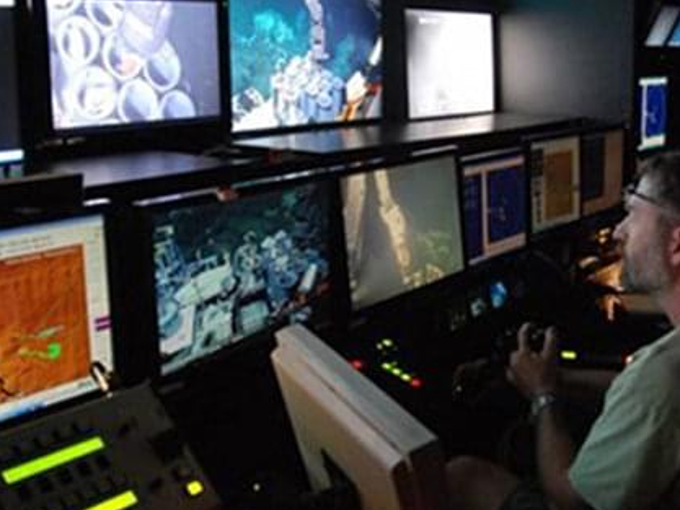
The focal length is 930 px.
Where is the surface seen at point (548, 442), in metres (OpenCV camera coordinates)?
(0.49, 0.44, 2.15)

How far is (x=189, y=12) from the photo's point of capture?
8.16 ft

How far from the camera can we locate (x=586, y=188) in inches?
141

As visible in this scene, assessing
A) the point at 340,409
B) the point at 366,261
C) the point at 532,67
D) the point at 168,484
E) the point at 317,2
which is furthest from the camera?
the point at 532,67

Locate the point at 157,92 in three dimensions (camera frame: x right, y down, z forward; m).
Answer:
(-0.48, -0.43, 2.44)

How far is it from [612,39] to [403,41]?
2.99ft

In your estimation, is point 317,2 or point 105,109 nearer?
point 105,109

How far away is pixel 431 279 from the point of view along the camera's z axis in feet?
9.05

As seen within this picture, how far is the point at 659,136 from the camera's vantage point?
4380mm

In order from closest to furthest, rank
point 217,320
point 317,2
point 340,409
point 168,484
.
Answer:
point 340,409 → point 168,484 → point 217,320 → point 317,2

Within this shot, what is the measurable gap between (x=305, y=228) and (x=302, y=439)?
1091 millimetres

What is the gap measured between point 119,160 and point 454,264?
3.59 ft

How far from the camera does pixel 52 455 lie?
1574mm

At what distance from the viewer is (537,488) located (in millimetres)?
2146

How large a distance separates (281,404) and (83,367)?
0.61 metres

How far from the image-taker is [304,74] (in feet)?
9.90

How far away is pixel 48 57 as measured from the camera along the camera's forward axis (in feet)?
7.18

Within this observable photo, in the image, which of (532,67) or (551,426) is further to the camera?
(532,67)

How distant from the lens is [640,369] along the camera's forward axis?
181cm

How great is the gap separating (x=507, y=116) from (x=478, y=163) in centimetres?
96

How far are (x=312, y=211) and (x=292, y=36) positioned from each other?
0.87 m

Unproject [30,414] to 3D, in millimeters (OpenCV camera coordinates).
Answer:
(-541, 279, 1664)

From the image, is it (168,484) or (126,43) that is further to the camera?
(126,43)
